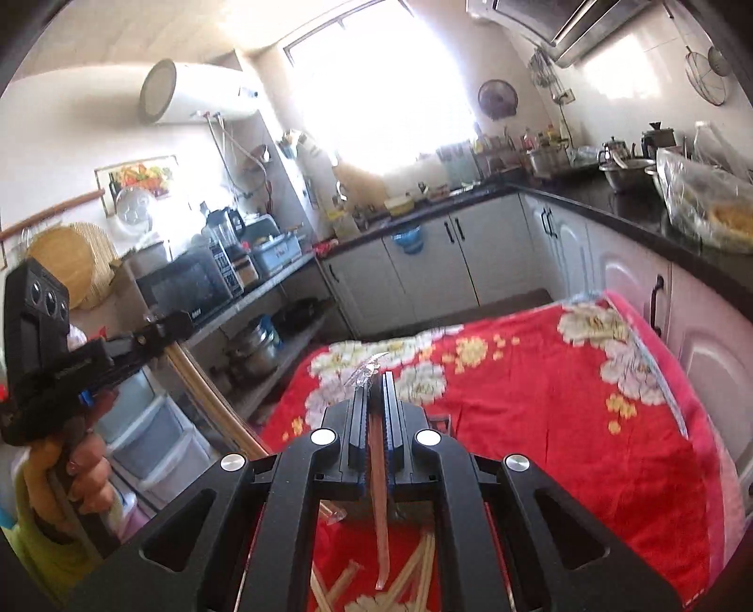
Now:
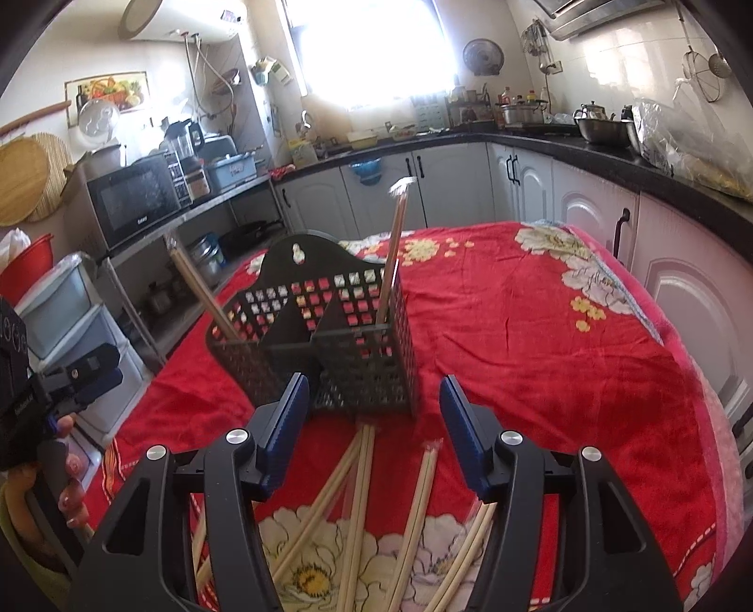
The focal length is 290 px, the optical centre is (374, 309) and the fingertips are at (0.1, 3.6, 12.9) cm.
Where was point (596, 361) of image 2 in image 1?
[621, 466]
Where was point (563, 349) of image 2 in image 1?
[594, 456]
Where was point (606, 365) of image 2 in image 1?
[628, 469]
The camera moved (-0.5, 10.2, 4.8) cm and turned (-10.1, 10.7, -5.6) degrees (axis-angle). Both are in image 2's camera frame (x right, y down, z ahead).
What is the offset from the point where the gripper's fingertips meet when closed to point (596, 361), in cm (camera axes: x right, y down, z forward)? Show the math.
Match in image 1: (621, 466)
Lens distortion: too large to triangulate
Estimated depth ≈ 21.2 cm
Right of the camera ≈ 21.2 cm
Down from the camera ≈ 4.9 cm
Offset = (right, down, depth) − fingertips = (21.2, 4.9, 21.2) − (0.1, 3.6, 12.9) = (21.1, 1.3, 8.3) cm
Between the fingers? no
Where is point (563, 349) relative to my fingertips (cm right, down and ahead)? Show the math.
Match in image 1: (594, 456)
Lens distortion: too large to triangulate
Estimated depth ≈ 24.5 cm
Right of the camera ≈ 19.0 cm
Down from the camera ≈ 4.0 cm
Offset = (right, down, depth) − fingertips = (19.0, 4.0, 24.5) − (0.1, 3.6, 12.9) = (18.9, 0.4, 11.6) cm
Between the fingers? no
